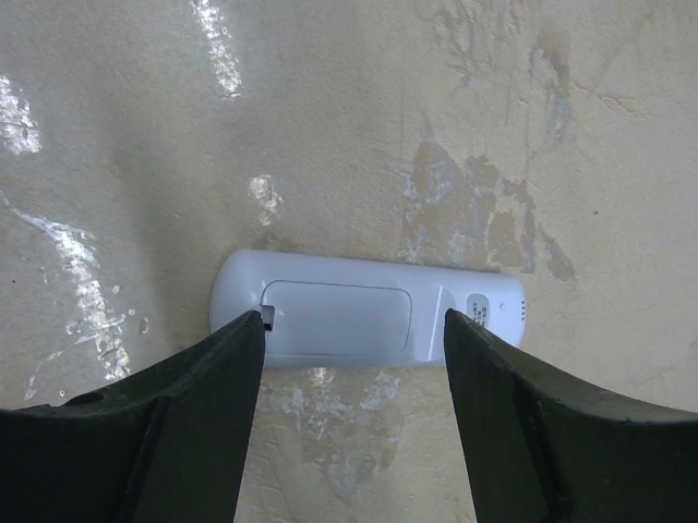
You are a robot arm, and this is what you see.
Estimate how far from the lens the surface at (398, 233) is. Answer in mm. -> around 193 mm
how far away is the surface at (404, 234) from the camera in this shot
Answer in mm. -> around 194 mm
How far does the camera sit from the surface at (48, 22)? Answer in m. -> around 0.138 m
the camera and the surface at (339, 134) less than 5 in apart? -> no
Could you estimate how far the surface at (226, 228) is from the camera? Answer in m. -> around 0.166 m
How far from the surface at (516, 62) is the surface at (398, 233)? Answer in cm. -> around 10.1 cm
